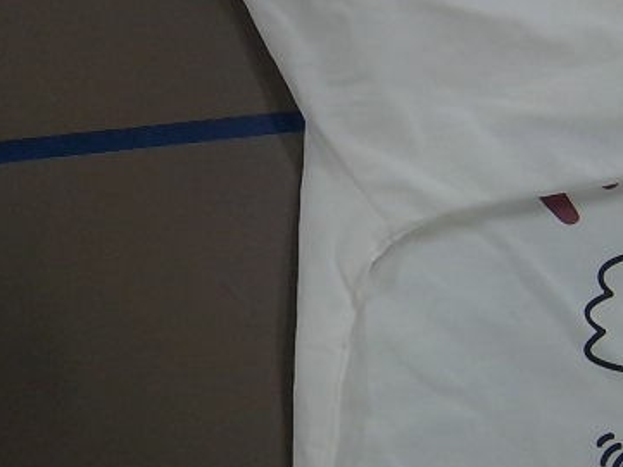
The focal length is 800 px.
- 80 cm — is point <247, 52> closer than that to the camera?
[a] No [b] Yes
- b
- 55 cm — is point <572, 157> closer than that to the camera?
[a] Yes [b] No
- a
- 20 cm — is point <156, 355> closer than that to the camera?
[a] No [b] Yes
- a
